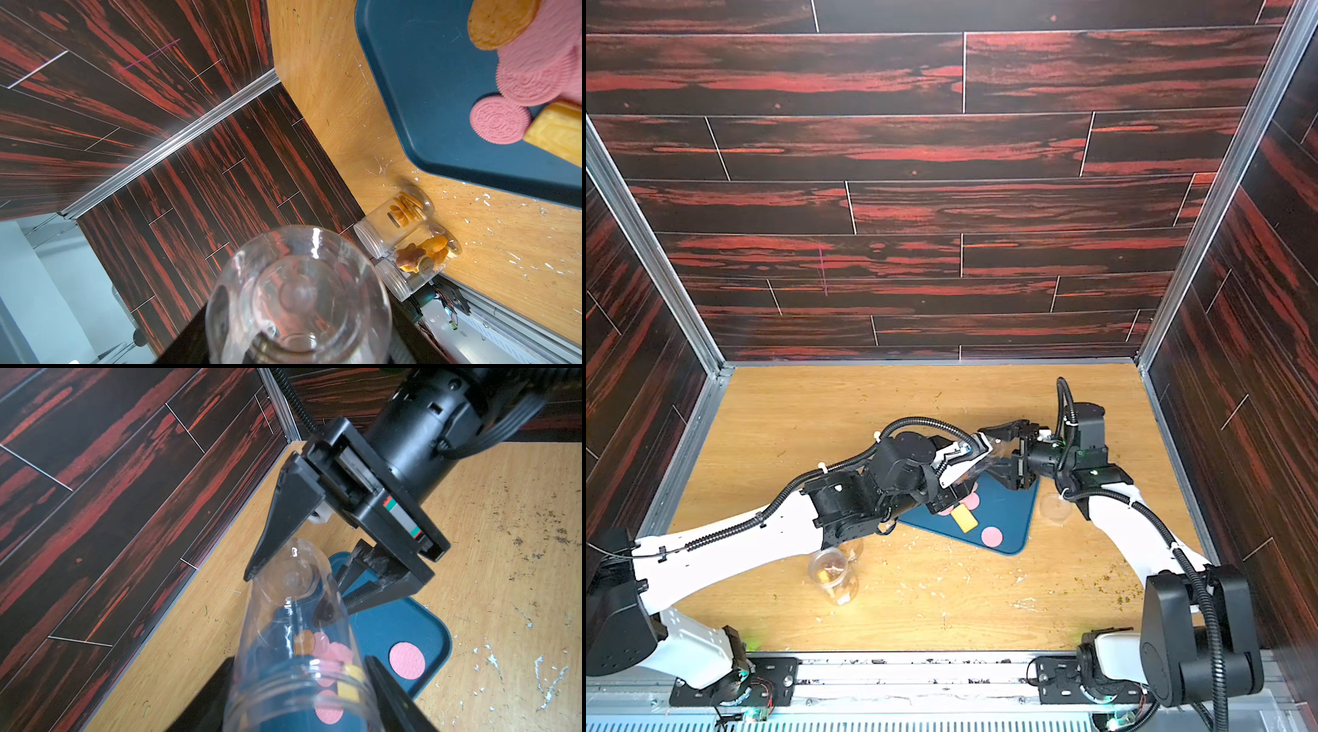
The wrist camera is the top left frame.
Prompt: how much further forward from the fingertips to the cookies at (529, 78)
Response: About 9.0 cm.

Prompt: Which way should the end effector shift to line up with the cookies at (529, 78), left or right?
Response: Right.

